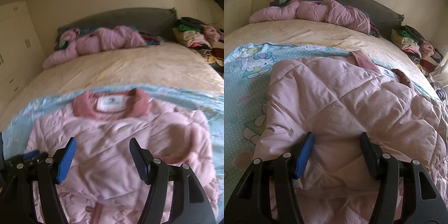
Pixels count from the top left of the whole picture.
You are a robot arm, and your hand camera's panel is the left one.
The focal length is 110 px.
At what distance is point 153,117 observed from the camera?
0.245 meters

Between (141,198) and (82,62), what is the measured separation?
1.048 meters

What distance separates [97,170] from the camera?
0.495ft

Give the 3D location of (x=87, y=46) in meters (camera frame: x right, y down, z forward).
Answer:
(-0.265, -0.757, 1.030)

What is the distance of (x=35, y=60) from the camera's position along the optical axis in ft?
5.839

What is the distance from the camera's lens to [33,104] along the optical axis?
50.2 centimetres

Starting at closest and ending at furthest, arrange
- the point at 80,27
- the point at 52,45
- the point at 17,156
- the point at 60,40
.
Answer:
the point at 17,156
the point at 60,40
the point at 80,27
the point at 52,45

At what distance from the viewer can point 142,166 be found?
7.5 centimetres

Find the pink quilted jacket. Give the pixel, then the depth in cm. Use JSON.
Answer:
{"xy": [117, 155], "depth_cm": 17.2}

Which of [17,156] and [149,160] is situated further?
[17,156]

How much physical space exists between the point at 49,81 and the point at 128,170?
916 millimetres

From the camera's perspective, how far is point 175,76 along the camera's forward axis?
449 millimetres

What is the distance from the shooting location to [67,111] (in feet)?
1.088

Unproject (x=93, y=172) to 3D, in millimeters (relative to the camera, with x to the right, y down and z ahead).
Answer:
(-28, 98, 148)

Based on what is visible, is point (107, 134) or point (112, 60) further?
point (112, 60)

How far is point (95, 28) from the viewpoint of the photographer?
1275 millimetres

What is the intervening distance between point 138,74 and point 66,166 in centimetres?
52.2

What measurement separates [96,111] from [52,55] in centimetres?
130.6
